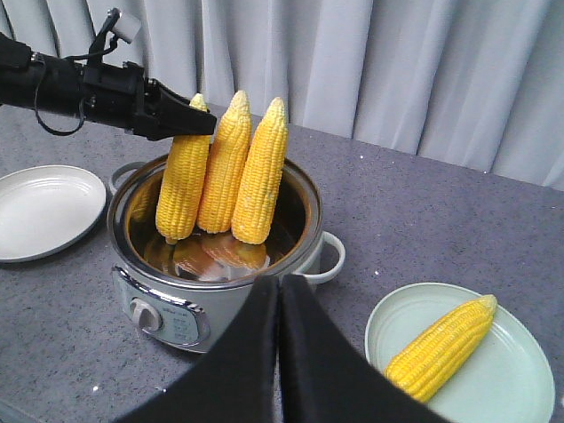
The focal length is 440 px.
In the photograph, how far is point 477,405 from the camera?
1.541ft

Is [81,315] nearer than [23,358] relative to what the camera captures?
No

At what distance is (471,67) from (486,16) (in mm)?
79

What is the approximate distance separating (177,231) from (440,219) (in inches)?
15.86

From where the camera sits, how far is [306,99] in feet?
2.720

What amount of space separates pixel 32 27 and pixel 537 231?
3.607ft

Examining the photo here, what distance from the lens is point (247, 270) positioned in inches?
20.87

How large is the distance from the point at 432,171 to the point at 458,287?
0.936ft

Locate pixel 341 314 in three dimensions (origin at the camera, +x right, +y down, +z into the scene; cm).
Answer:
(7.4, 12.8, 55.3)

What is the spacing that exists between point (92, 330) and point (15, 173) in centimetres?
31.9

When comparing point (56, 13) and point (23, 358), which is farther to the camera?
point (56, 13)

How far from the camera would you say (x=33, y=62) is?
0.397 meters

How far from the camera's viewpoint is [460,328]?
484mm

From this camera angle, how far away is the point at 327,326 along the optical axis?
0.294ft

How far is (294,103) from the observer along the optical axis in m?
0.856

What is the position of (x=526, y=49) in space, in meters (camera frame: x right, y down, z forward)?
(0.348, -0.231, 0.624)

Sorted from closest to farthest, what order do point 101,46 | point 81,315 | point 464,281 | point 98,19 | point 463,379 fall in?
point 101,46, point 463,379, point 81,315, point 464,281, point 98,19

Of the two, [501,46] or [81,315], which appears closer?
[81,315]

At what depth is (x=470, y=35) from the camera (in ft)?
2.184

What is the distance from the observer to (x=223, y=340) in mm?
83

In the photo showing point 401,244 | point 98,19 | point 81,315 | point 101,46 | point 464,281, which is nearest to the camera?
point 101,46

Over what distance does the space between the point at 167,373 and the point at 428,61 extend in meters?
0.581

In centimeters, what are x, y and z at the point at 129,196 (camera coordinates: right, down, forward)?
(-17.4, -1.7, 50.3)
